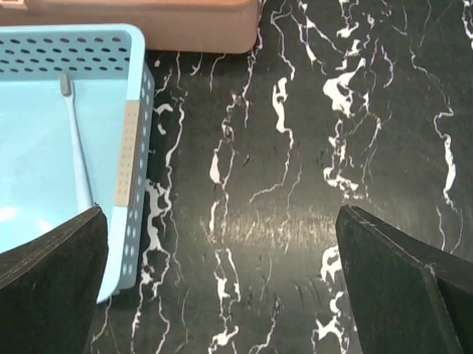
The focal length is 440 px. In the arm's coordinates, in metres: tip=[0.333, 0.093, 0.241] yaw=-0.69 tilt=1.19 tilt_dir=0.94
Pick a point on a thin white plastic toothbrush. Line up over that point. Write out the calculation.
Thin white plastic toothbrush: at (66, 87)
Where the gripper would land: (256, 260)
Error right in the image ≈ -0.171 m
Error up in the image ≈ 0.162 m
Image right, in the arm's axes = (cos(yaw), sin(yaw)) = (cos(-0.69), sin(-0.69)) = (0.771, -0.637)
Image up, in the arm's axes = (-sin(yaw), cos(yaw)) = (0.637, 0.771)
Move = error right × image right + error up × image up = -0.171 × (0.771, -0.637) + 0.162 × (0.637, 0.771) = (-0.029, 0.234) m
Target = tip + move = (0.333, 0.093) + (-0.029, 0.234) = (0.304, 0.327) m
Distance to move = √((-0.029)² + 0.234²) = 0.236 m
Already lined up (within 0.02 m)? 0.236 ≥ 0.02, so no
